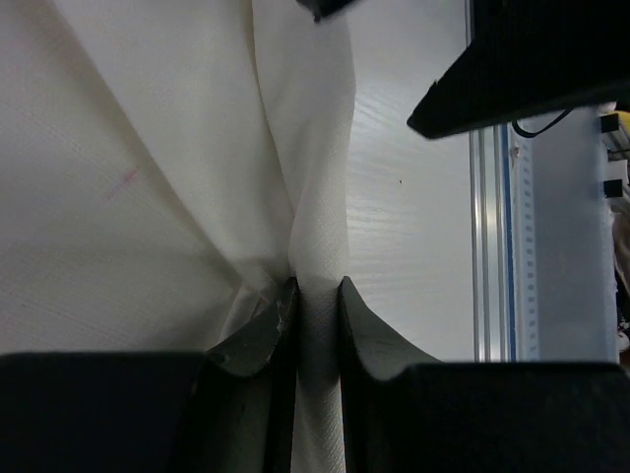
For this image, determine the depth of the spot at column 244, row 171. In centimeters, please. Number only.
14.1
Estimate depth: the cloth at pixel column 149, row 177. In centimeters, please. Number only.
11.7
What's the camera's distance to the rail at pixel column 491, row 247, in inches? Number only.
11.8
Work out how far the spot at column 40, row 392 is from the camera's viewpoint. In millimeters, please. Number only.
32
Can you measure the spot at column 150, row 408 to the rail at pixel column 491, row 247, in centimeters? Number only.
30.6
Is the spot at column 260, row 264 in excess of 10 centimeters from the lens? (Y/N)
Y
